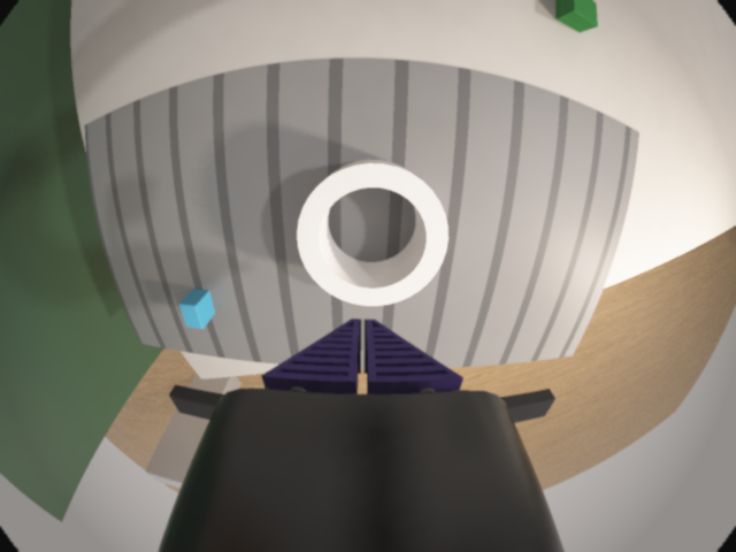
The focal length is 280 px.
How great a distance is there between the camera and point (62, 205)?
0.260 m

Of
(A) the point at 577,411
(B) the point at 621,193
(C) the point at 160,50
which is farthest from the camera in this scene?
(A) the point at 577,411

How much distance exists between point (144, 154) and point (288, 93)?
6.44 inches

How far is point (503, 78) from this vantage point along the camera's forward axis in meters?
0.172

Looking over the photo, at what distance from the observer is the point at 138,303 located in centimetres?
27.7

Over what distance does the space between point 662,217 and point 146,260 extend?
669 mm

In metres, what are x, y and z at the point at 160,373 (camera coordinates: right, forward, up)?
(-1.291, 1.307, -0.605)

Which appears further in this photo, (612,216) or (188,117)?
(612,216)

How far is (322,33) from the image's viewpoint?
16.0 centimetres

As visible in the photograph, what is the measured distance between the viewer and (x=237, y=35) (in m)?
0.154

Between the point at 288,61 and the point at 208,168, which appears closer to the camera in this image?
the point at 288,61

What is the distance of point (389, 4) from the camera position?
0.480 feet

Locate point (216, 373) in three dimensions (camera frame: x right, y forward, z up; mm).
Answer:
(-211, 330, -135)

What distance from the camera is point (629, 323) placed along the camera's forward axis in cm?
114.7

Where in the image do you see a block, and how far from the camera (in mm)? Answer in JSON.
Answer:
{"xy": [197, 308], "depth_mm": 240}

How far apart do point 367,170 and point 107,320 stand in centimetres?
53.2

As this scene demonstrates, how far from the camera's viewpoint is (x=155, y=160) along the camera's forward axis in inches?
7.86

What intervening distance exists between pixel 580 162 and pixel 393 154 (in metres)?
0.189
